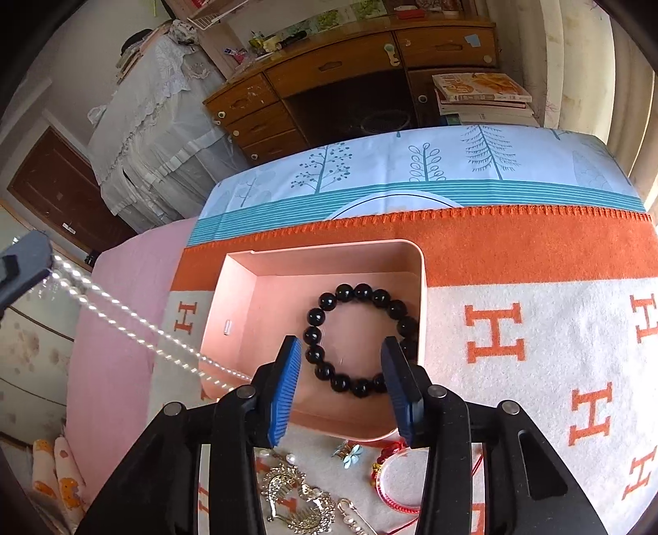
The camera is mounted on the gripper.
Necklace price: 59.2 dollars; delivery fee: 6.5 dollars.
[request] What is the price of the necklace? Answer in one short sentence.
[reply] The necklace costs 59.2 dollars.
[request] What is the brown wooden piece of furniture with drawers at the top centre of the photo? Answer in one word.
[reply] Desk
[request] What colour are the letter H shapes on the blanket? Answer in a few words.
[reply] They are orange.
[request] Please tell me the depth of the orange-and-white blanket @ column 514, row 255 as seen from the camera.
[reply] 173 mm
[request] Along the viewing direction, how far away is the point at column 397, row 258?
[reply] 186 mm
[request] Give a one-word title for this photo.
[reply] Jewelry
